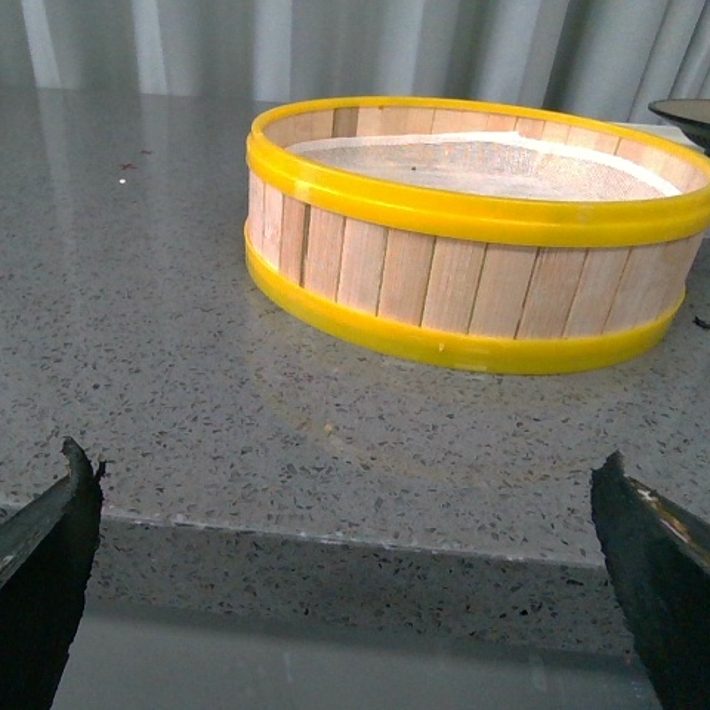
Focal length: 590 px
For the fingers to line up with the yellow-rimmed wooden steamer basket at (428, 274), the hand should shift 4 centimeters to the right.
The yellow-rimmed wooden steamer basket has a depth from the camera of 22 centimeters.
